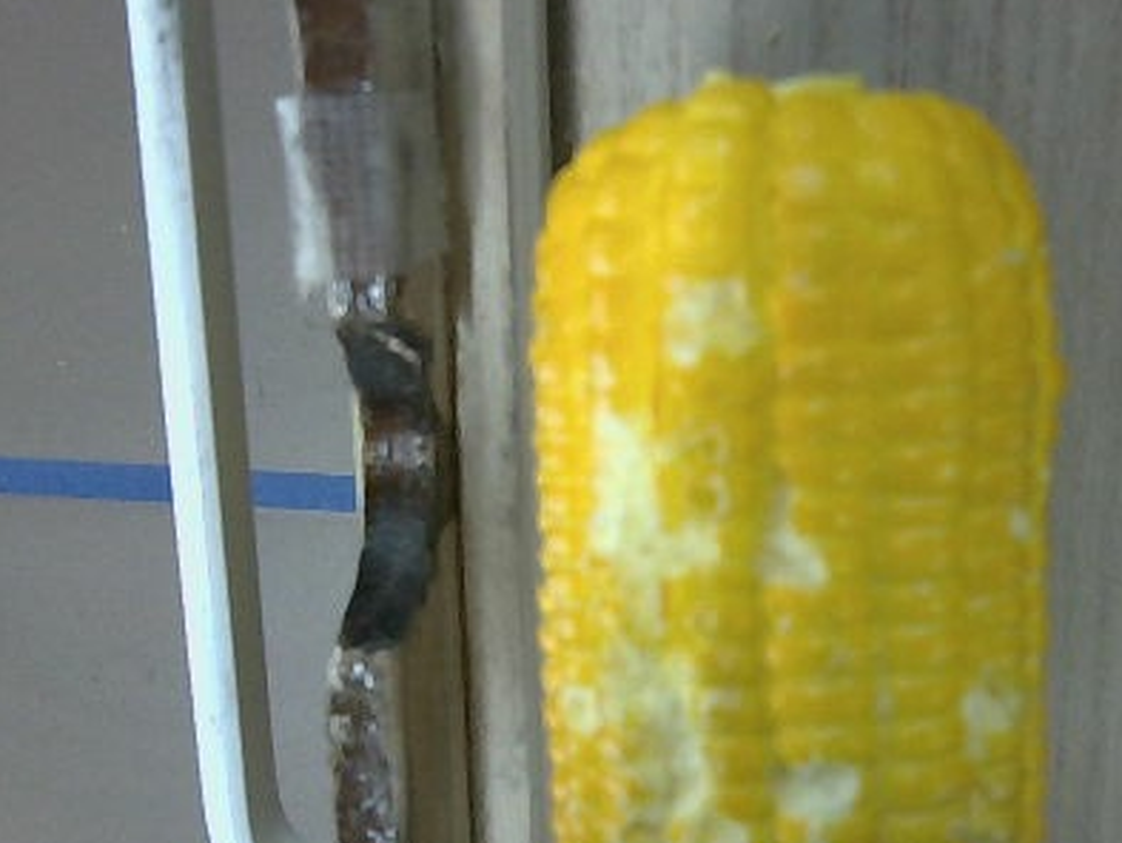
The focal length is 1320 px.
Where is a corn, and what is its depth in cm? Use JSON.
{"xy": [795, 368], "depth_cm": 11.8}
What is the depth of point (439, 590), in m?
0.177
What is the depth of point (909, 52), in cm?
17.0
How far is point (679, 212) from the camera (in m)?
0.119
